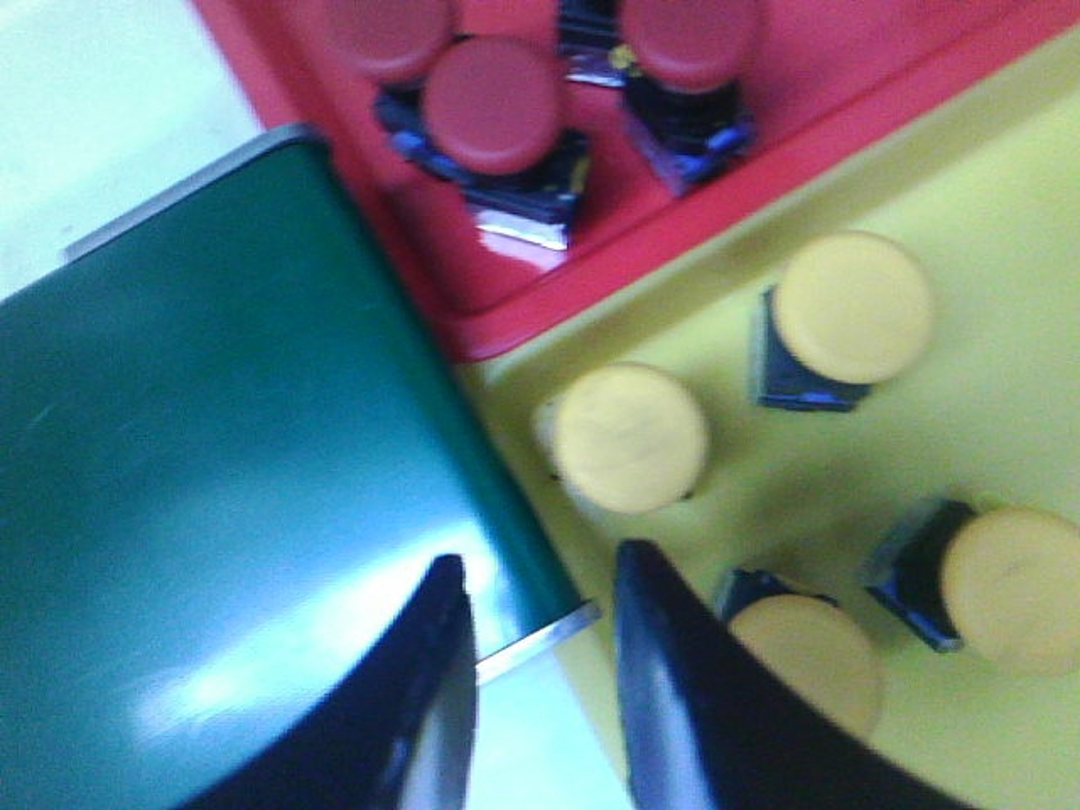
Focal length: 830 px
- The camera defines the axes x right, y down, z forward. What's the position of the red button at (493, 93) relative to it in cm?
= (-1.1, -7.7, 22.1)
